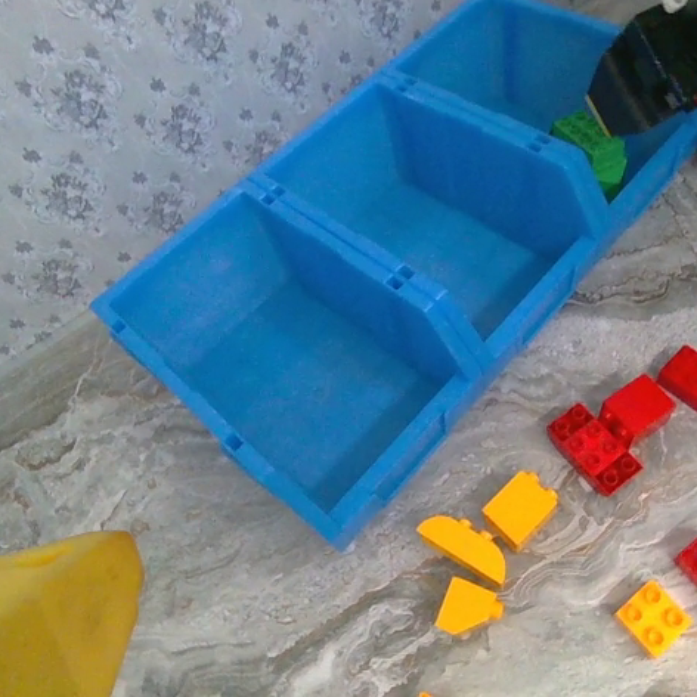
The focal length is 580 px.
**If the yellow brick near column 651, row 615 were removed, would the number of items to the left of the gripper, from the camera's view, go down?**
No.

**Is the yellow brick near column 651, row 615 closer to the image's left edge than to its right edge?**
No.

